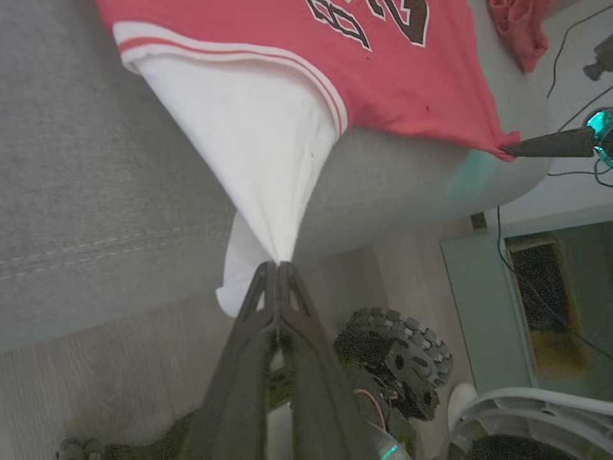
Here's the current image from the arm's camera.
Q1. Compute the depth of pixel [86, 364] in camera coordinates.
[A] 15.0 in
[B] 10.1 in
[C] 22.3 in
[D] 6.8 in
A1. [A] 15.0 in

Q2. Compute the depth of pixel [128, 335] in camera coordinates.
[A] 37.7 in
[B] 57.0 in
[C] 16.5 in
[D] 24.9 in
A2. [C] 16.5 in

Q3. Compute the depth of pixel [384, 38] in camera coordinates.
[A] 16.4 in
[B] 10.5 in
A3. [B] 10.5 in

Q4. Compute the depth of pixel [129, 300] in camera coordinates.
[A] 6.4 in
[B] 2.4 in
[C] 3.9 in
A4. [A] 6.4 in

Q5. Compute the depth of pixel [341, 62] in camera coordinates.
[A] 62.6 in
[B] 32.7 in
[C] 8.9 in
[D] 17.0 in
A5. [C] 8.9 in

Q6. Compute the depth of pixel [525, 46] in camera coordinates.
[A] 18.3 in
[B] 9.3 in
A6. [A] 18.3 in

